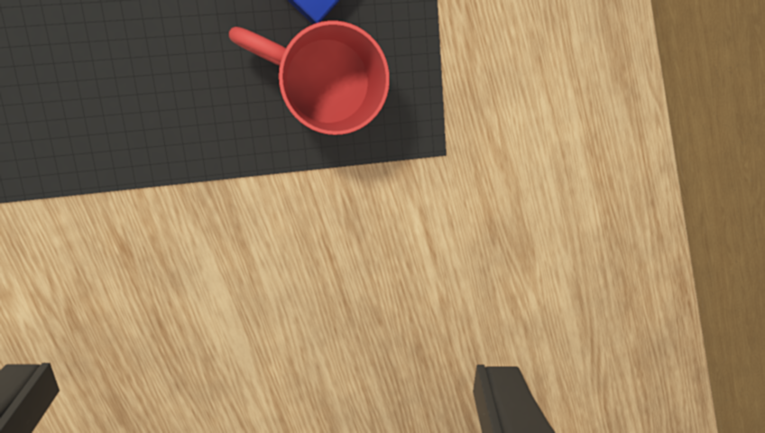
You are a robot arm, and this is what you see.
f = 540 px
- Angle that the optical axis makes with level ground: 74°
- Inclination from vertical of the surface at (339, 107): 90°
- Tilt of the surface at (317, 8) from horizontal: 0°
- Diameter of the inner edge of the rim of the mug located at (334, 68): 7 cm
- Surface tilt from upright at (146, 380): 90°
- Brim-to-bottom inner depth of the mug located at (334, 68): 6 cm
